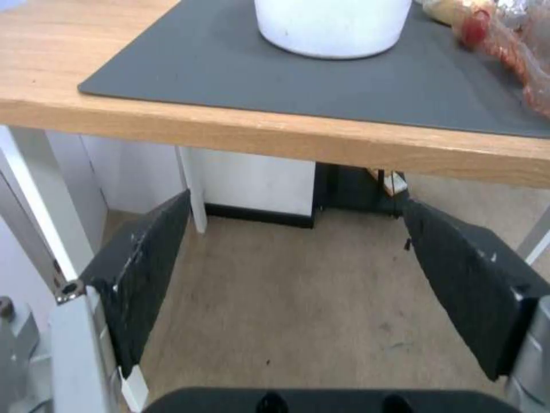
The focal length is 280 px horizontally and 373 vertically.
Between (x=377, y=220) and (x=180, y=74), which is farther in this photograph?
(x=377, y=220)

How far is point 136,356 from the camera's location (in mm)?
85

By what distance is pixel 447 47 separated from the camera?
356 millimetres

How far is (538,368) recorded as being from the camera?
69 mm

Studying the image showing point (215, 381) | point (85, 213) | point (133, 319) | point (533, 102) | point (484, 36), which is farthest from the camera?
point (85, 213)

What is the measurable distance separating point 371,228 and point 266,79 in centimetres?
104.6

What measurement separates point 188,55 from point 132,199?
1064mm

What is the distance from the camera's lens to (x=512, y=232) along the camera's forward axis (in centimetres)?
122.0

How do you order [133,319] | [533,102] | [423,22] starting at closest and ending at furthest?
[133,319]
[533,102]
[423,22]

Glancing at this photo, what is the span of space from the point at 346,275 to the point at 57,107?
0.995 m

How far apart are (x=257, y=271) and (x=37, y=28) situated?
0.850m

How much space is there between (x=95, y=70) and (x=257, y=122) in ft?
0.704

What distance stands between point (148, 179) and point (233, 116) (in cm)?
104.1

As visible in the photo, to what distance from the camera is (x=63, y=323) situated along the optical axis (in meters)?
0.067

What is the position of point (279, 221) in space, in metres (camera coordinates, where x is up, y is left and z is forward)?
(-0.046, -0.023, 1.245)

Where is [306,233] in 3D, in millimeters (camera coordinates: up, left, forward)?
(-84, -143, 1223)

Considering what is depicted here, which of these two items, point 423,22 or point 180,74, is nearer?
point 180,74

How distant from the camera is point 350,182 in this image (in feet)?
4.347

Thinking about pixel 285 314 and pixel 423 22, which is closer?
pixel 423 22

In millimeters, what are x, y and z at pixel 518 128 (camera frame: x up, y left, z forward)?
(53, -221, 249)

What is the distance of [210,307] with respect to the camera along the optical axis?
102.1cm

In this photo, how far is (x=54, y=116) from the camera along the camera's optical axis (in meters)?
0.292

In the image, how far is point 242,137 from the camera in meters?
0.267
